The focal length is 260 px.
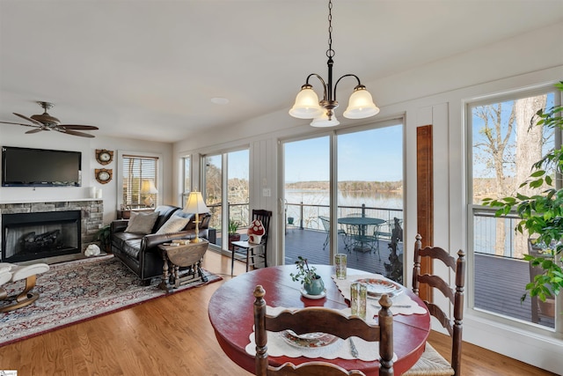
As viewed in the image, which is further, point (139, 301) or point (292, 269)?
point (139, 301)

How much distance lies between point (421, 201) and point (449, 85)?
1.06m

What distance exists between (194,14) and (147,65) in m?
0.98

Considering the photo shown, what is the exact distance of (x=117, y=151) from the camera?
5.72 metres

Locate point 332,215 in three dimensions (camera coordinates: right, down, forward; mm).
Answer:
(647, 349, 3316)

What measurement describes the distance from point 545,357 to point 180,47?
12.0 feet

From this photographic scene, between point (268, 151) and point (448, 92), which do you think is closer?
point (448, 92)

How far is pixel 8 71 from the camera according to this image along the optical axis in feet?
8.23

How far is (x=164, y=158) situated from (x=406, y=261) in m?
5.84

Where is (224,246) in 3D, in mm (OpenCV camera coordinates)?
(-1118, 1161, 5109)

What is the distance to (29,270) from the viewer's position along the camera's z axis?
2.88m

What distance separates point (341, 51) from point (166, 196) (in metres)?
5.64

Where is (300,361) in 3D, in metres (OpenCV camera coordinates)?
(0.07, 0.61, 0.91)

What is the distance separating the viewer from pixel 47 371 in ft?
6.25

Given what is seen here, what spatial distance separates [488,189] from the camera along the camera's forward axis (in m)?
2.23

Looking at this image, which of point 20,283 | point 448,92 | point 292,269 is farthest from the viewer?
point 20,283

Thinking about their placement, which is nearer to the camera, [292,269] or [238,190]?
[292,269]

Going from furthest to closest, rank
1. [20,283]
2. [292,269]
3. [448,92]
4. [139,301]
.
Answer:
[20,283] → [139,301] → [448,92] → [292,269]

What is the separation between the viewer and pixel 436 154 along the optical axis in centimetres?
238

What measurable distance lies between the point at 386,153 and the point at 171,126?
383 cm

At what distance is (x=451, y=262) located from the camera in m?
1.53

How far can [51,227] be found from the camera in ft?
15.9

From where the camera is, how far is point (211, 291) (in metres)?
3.32
